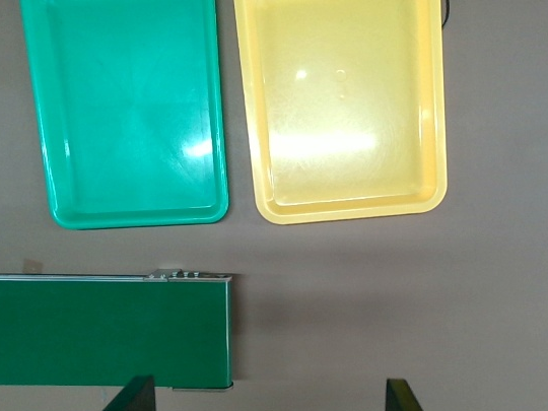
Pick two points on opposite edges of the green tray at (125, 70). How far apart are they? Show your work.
Physical span ≈ 25.0 cm
Edge pixels: (38, 116), (220, 104)
Span in the image = √((220 - 38)² + (116 - 104)²) = 182 px
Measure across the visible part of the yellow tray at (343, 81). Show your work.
Physical span ≈ 26.4 cm
Edge pixels: (246, 112), (442, 105)
Span in the image = √((442 - 246)² + (112 - 105)²) = 196 px
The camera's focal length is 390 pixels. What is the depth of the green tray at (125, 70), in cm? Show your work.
Distance from the camera = focal length × physical span / span in the image = 390 × 25.0 / 182 = 53.6 cm
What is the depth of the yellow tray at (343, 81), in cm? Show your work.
Distance from the camera = focal length × physical span / span in the image = 390 × 26.4 / 196 = 52.5 cm
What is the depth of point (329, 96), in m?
0.546
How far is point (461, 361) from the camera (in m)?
0.602
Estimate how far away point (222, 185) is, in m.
0.548
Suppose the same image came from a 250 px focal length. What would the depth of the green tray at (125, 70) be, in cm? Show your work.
Distance from the camera = focal length × physical span / span in the image = 250 × 25.0 / 182 = 34.3 cm
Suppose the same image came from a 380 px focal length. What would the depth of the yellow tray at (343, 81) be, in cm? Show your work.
Distance from the camera = focal length × physical span / span in the image = 380 × 26.4 / 196 = 51.2 cm
